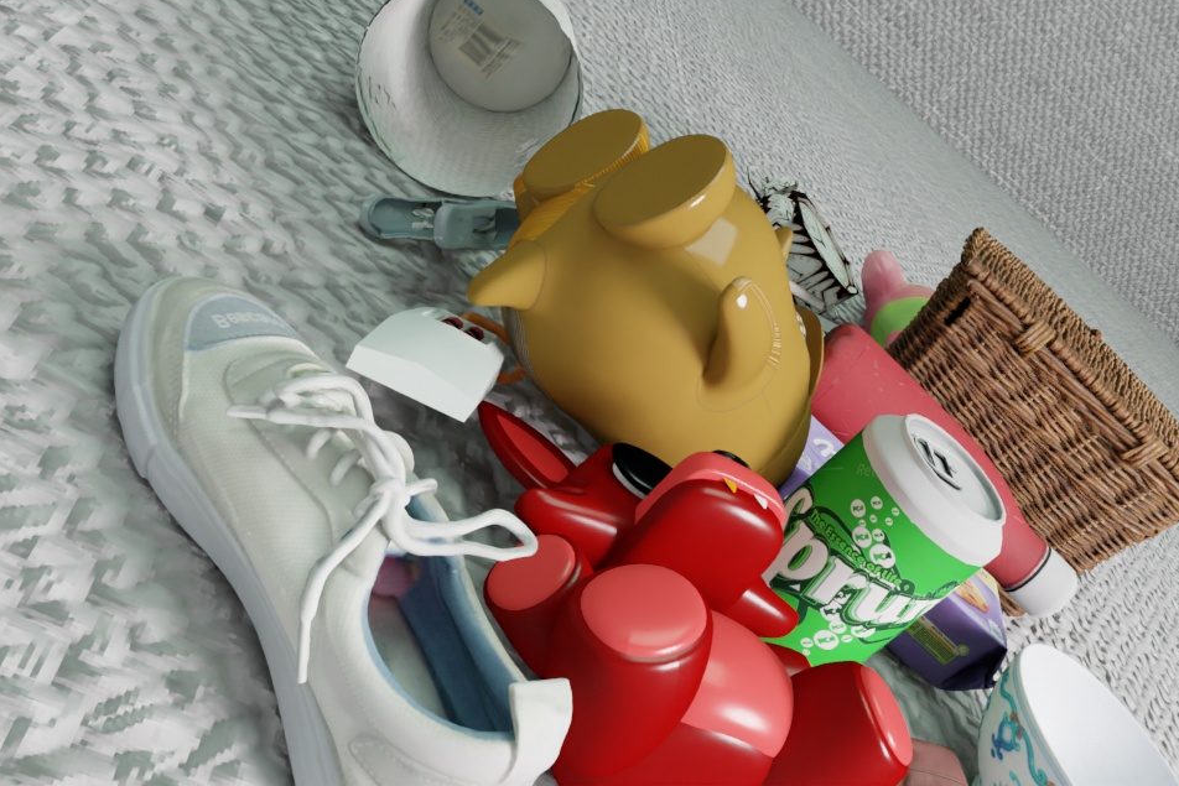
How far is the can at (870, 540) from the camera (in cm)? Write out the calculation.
Edges: (768, 641), (981, 468)
Actual span across the line of sight ~ 13.8 cm
Span in pixels = sqrt((981 - 768)**2 + (641 - 468)**2) = 274 px
Focal length ~ 1140 px
Depth = focal length * actual span / span in pixels = 1140 * 13.8 / 274 = 57.4 cm
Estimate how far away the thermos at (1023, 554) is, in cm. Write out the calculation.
Edges: (823, 349), (1075, 593)
Actual span across the line of sight ~ 23.6 cm
Span in pixels = sqrt((1075 - 823)**2 + (593 - 349)**2) = 351 px
Depth = focal length * actual span / span in pixels = 1140 * 23.6 / 351 = 76.6 cm
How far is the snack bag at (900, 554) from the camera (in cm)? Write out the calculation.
Edges: (769, 643), (978, 464)
Actual span across the line of sight ~ 16.9 cm
Span in pixels = sqrt((978 - 769)**2 + (643 - 464)**2) = 275 px
Depth = focal length * actual span / span in pixels = 1140 * 16.9 / 275 = 70.1 cm
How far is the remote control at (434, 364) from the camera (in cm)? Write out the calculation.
Edges: (372, 329), (493, 387)
Actual span across the line of sight ~ 5.9 cm
Span in pixels = sqrt((493 - 372)**2 + (387 - 329)**2) = 134 px
Depth = focal length * actual span / span in pixels = 1140 * 5.9 / 134 = 50.2 cm
